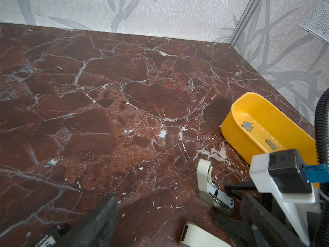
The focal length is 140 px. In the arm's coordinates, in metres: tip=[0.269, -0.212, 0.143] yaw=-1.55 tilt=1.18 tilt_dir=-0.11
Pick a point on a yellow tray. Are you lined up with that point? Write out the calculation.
Yellow tray: pixel (238, 137)
Spot straight below the gripper: (148, 226)
Gap right in the picture ≈ 0.161 m
Gap up in the picture ≈ 0.139 m
Picture right, in the arm's axes = (cos(yaw), sin(yaw)) = (cos(-1.55), sin(-1.55)) = (0.021, -1.000)
Picture up, in the arm's axes = (-sin(yaw), cos(yaw)) = (1.000, 0.021)
Move = gap right · picture right + gap up · picture up = 0.161 · (0.021, -1.000) + 0.139 · (1.000, 0.021) = (0.142, -0.158) m
Target = tip + move = (0.269, -0.212) + (0.142, -0.158) = (0.411, -0.370) m
Distance to move = √(0.142² + (-0.158)²) = 0.212 m
Lined up (within 0.02 m)? 0.212 ≥ 0.02, so no
